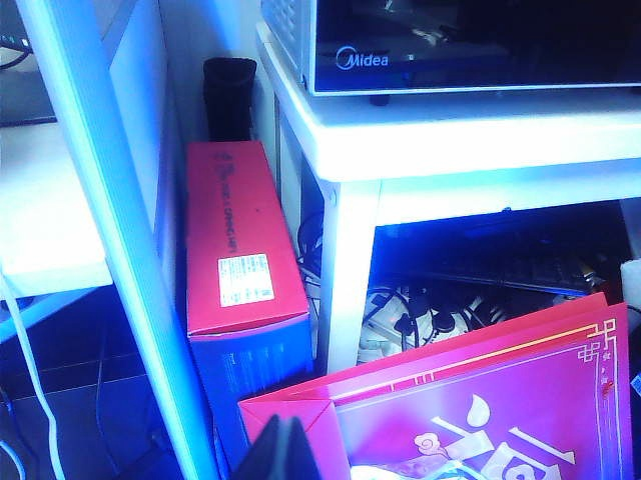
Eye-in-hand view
does the pink gift bag at (482,399) fall within 880 mm of gripper tips
Return a boolean.
Answer:
true
Which way should I jog the tool to line it up with the red box at (240,271), left or right?
Answer:
left
What is the projected distance from the fingertips to the red box at (240,271) along the approach direction?
Answer:
316 mm
